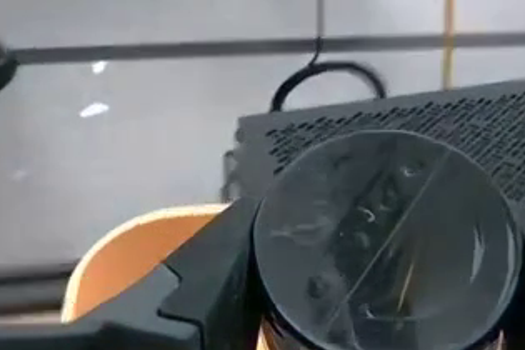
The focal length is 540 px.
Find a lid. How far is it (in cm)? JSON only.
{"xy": [387, 237], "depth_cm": 8.5}
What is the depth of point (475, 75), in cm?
167.6
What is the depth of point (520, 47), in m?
1.79
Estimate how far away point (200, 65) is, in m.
1.61
